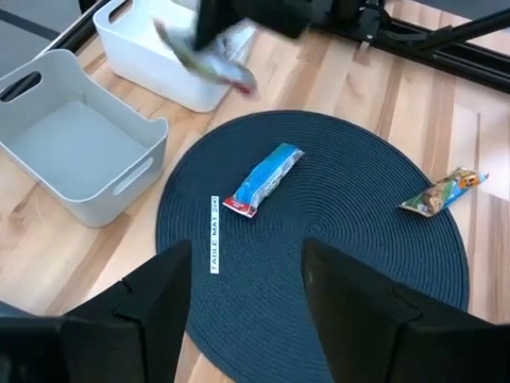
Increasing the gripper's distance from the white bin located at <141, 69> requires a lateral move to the right.
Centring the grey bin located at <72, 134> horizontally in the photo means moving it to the right.
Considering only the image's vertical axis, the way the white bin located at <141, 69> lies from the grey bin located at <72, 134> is up.
